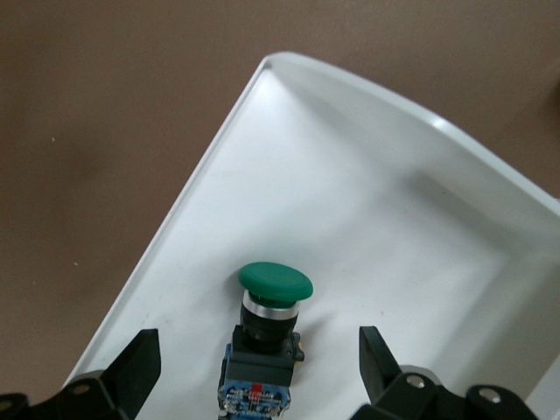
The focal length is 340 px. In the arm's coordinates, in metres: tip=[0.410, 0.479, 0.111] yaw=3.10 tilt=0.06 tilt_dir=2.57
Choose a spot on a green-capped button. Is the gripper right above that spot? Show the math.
Green-capped button: at (273, 308)
Where the gripper would land: (259, 331)
Offset right in the image ≈ 0.007 m
Offset up in the image ≈ 0.012 m
Image right, in the arm's axes = (cos(yaw), sin(yaw)) = (cos(3.10), sin(3.10)) = (-0.999, 0.042)
Image up, in the arm's axes = (-sin(yaw), cos(yaw)) = (-0.042, -0.999)
Move = offset right × image right + offset up × image up = 0.007 × (-0.999, 0.042) + 0.012 × (-0.042, -0.999) = (-0.007, -0.012) m
New position = tip + move = (0.410, 0.479) + (-0.007, -0.012) = (0.403, 0.467) m
Distance to move = √((-0.007)² + (-0.012)²) = 0.014 m
Lined up (within 0.02 m)? 0.014 < 0.02, so yes
